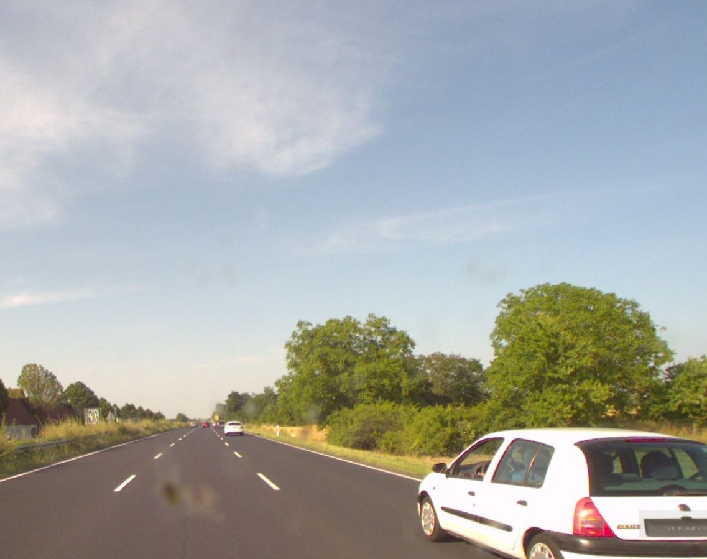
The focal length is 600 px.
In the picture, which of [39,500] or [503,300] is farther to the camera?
[503,300]

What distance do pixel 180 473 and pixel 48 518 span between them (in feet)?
25.8

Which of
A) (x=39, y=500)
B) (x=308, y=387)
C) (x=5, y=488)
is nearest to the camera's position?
(x=39, y=500)

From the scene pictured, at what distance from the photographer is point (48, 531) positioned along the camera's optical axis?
23.1 feet

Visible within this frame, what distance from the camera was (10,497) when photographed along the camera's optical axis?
10527 millimetres

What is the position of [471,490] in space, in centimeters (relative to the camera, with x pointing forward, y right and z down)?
(645, 119, 213)

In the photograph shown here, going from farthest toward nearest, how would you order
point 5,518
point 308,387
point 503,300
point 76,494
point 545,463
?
point 503,300 > point 308,387 > point 76,494 > point 5,518 > point 545,463

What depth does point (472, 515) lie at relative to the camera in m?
6.36

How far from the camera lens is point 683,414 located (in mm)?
44277

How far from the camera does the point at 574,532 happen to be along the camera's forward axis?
15.9 ft

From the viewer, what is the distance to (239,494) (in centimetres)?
1150

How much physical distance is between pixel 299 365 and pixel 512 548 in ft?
123

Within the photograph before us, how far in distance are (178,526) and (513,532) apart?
447cm

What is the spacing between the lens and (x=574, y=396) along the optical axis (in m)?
29.8

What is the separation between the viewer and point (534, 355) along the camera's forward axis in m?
32.2

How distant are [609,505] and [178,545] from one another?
4.42 metres

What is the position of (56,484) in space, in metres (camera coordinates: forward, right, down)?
(12.84, -7.04, 4.71)

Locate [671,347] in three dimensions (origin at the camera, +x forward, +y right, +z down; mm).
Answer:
(35275, 15086, 3756)

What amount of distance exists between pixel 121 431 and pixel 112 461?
2746 cm

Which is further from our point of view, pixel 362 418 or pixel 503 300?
pixel 503 300

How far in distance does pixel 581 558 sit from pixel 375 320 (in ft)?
132

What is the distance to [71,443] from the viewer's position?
28.8 metres

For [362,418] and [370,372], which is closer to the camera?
[362,418]
